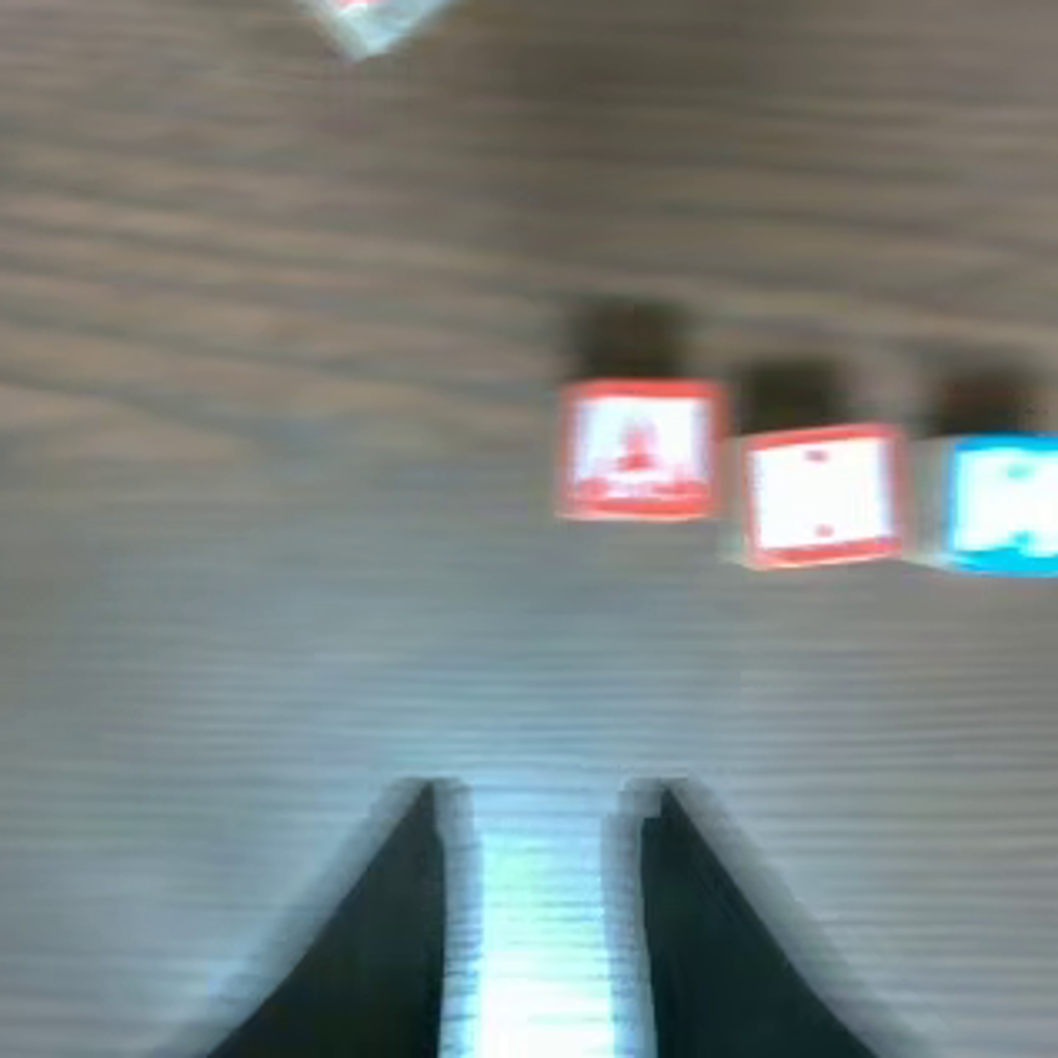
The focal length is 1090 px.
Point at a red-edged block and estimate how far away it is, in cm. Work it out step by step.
Position in the image: (642, 425)
Edges: (639, 382), (639, 518)
Span in the image = 518 - 382 = 136 px
Actual span ~ 3.0 cm
Depth = focal length * actual span / span in the image = 1090 * 3.0 / 136 = 24.0 cm
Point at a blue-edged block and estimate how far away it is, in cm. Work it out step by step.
Position in the image: (1029, 485)
Edges: (1021, 577), (1027, 440)
Span in the image = sqrt((1027 - 1021)**2 + (577 - 440)**2) = 137 px
Actual span ~ 3.0 cm
Depth = focal length * actual span / span in the image = 1090 * 3.0 / 137 = 23.9 cm
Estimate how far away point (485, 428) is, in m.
0.267
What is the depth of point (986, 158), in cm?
27.1
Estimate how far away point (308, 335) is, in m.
0.266
